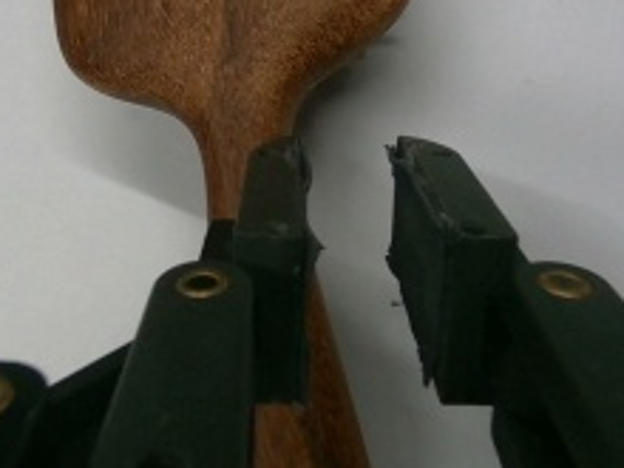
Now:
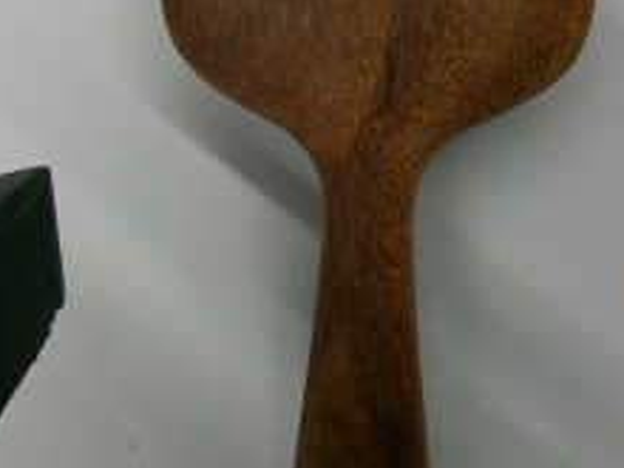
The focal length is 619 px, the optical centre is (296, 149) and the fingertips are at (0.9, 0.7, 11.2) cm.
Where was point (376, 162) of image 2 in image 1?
[234, 104]
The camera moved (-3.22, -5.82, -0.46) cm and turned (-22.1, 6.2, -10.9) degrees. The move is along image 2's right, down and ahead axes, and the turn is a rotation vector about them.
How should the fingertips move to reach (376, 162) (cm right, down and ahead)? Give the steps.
Same point in image 1: (234, 104)
Lens distortion: small
Corrected for the turn = (234, 104) rotated by (22.1, -6.2, 10.9) degrees = (189, -178)
Disparity in y = -178 - 162 = -340 px
Pixels from centre = -178 - 149 = -327 px
Depth = (focal length · move down - pixels from centre · move ahead) / disparity = (619 · (-5.82) - (-327) · (-0.46)) / (-340) = (-3602.58 - 150.42) / (-340) = -3753 / (-340) = 11.0 cm
Right of the camera = (x - centre x) · depth / focal length = (376 - 296) · 11.0 / 619 = 1.4 cm
Down from the camera = (y - centre y) · depth / focal length = (162 - 149) · 11.0 / 619 = 0.2 cm
Offset = (right, down, depth) - fingertips = (1.4, 0.2, 11.0) - (0.9, 0.7, 11.2) = (0.5, -0.5, -0.2) cm
Between the fingers? yes
